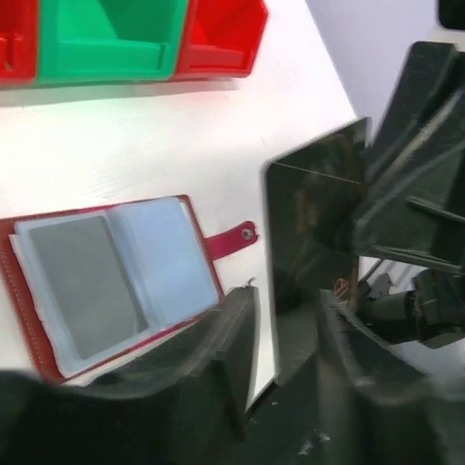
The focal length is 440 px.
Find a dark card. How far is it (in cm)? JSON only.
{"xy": [315, 177], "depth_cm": 13.6}
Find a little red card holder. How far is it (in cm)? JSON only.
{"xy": [106, 267], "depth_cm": 29.2}
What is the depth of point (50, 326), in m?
0.255
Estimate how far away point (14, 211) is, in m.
0.266
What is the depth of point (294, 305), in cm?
14.7
